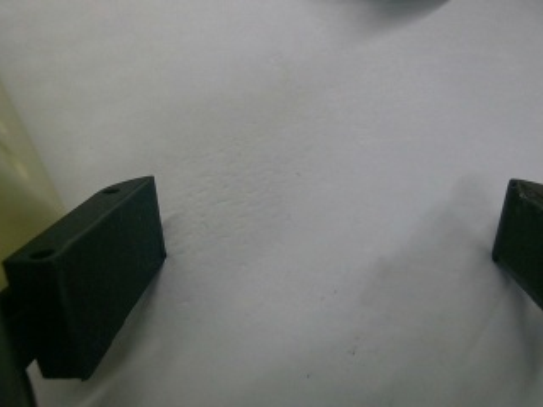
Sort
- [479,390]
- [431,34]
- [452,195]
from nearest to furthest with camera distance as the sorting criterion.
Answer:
[479,390] → [452,195] → [431,34]

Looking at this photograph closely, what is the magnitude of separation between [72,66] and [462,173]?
132mm

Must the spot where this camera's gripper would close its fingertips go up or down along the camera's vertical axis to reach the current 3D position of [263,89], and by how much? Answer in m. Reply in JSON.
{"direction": "up", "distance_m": 0.040}

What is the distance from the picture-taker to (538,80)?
12.0cm

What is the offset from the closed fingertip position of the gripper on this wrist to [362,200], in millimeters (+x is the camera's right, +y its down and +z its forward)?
(6, -3, -7)

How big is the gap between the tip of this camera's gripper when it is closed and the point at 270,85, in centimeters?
4.8

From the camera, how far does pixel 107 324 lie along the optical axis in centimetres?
7.2

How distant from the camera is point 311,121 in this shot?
0.116 meters

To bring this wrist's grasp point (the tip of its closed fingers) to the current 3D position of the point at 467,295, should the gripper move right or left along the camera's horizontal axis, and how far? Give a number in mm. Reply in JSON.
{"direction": "right", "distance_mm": 30}

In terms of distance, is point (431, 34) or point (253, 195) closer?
point (253, 195)

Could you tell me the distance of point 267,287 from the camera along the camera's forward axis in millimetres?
95

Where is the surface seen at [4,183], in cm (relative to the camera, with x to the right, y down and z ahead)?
(-5.4, -0.4, 7.9)

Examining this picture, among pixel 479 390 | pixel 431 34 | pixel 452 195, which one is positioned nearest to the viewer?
pixel 479 390

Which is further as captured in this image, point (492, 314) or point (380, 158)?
point (380, 158)

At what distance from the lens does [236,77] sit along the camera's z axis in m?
0.125

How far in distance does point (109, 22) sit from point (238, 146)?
73mm

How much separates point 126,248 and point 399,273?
2.58 inches

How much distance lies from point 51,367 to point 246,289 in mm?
43

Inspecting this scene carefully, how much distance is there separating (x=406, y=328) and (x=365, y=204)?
0.114ft

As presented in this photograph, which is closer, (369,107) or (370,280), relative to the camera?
(370,280)

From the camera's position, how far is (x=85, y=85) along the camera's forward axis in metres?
0.126

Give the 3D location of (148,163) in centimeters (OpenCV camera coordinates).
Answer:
(-3.6, -1.2, 11.2)

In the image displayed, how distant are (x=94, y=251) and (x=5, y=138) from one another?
50 mm

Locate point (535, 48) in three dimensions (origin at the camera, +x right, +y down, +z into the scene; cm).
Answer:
(9.7, -5.7, 12.6)

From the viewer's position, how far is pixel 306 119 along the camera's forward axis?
116 millimetres

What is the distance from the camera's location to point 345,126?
0.115m

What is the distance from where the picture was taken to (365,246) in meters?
0.098
